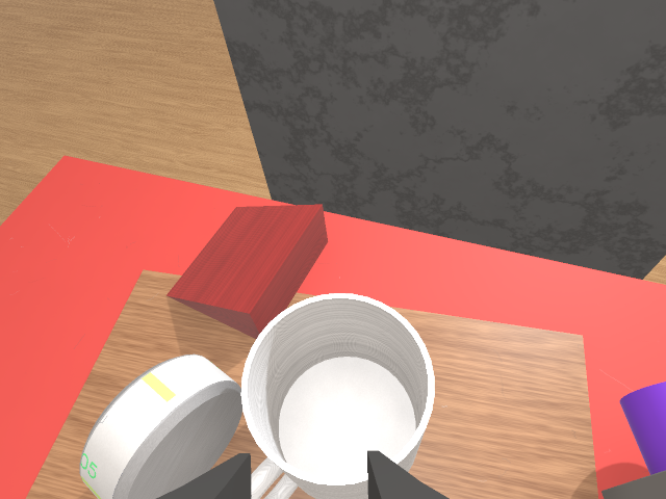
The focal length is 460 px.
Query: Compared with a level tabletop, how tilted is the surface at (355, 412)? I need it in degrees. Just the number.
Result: 0
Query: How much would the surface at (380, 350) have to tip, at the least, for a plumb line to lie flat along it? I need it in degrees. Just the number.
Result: 0
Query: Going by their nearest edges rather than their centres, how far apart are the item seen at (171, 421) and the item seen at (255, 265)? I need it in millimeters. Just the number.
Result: 36
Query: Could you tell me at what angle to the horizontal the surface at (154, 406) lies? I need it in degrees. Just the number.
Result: 11
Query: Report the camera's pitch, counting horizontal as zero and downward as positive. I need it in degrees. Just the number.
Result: 55
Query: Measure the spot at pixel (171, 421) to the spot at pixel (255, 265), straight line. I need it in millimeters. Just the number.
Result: 127
